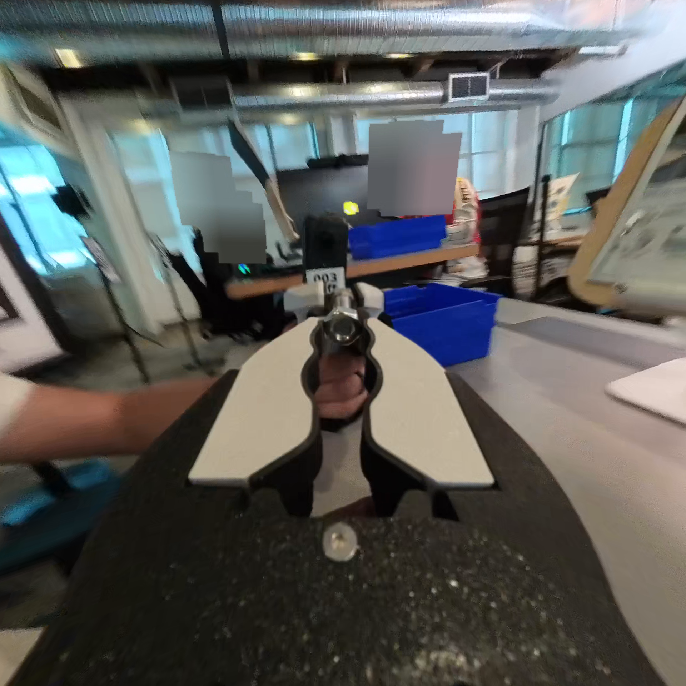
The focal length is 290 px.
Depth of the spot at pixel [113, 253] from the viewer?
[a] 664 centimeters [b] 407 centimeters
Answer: [b] 407 centimeters
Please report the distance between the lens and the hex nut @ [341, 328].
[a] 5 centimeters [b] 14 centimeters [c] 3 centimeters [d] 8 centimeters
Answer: [b] 14 centimeters
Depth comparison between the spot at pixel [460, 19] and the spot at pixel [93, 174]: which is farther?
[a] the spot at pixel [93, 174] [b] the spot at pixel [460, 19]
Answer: [a] the spot at pixel [93, 174]
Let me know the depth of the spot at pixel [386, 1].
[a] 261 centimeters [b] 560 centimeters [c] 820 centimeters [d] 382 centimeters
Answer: [a] 261 centimeters
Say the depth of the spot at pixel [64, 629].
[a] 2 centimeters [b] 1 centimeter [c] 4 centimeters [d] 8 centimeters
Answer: [c] 4 centimeters
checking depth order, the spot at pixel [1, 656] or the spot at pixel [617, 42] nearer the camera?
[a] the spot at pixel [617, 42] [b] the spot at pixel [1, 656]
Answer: [b] the spot at pixel [1, 656]
